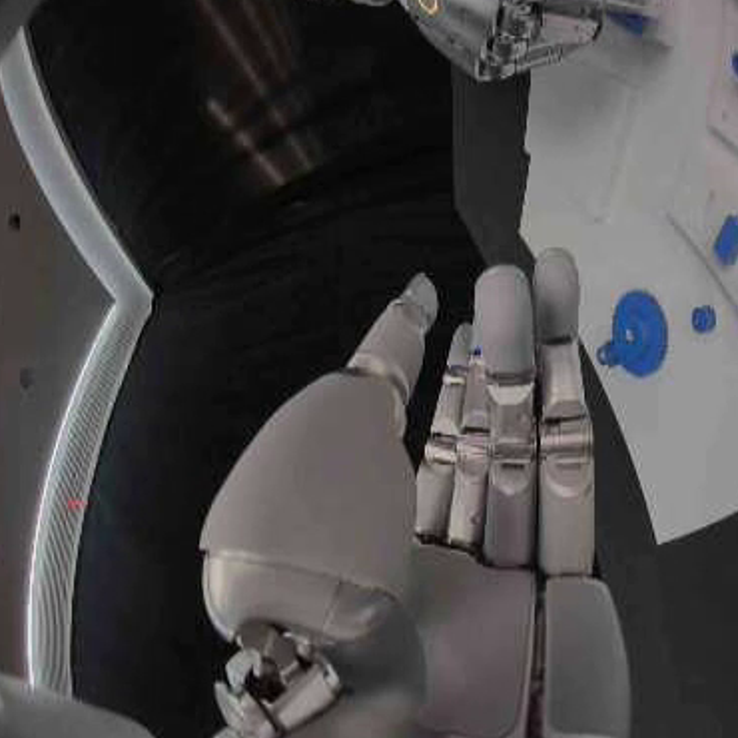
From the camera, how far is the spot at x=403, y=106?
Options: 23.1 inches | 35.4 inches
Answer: 35.4 inches
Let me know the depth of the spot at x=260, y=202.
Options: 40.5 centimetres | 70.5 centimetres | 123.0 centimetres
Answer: 123.0 centimetres
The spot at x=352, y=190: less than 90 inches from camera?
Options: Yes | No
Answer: Yes
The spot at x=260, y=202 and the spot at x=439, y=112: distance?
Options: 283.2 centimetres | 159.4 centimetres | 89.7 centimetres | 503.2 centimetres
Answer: 89.7 centimetres
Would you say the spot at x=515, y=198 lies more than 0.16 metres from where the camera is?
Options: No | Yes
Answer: Yes
